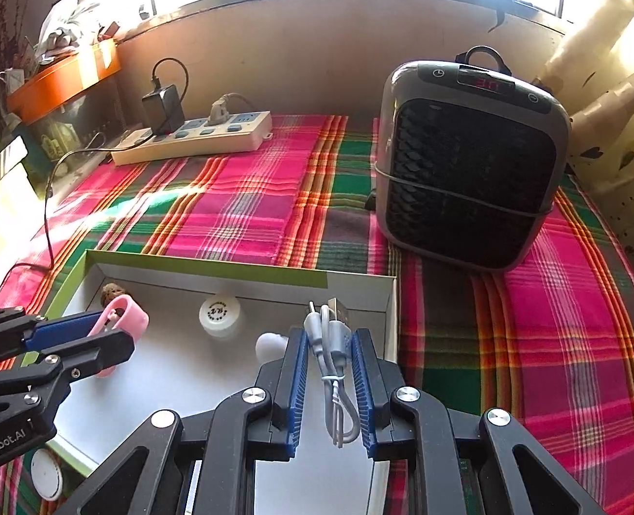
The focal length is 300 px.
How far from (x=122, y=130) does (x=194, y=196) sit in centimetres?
41.8

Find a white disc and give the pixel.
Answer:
(46, 472)

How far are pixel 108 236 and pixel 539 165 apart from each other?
36.5 centimetres

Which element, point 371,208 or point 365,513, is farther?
point 371,208

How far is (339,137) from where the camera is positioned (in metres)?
0.352

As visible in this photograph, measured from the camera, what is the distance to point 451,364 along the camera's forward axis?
0.155 meters

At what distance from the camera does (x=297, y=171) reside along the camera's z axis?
30.2 centimetres

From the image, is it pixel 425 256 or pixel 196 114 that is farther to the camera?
pixel 196 114

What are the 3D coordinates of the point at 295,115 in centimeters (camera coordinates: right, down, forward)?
(-3.4, -21.3, 41.3)

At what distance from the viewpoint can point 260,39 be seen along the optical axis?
0.378 meters

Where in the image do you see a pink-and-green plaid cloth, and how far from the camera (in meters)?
(547, 324), 0.161 meters

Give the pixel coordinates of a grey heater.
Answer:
[470, 164]

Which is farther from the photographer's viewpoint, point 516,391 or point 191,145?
point 191,145

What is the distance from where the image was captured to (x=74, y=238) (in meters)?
0.266

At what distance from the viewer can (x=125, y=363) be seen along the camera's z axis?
0.164m

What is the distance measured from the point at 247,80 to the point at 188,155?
0.188 metres

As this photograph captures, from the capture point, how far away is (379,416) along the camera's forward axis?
7.1 cm

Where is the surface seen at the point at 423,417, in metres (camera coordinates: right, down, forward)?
(0.028, 0.042, 0.067)

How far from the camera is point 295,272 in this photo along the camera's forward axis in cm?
16.5

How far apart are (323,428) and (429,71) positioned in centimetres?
19.6
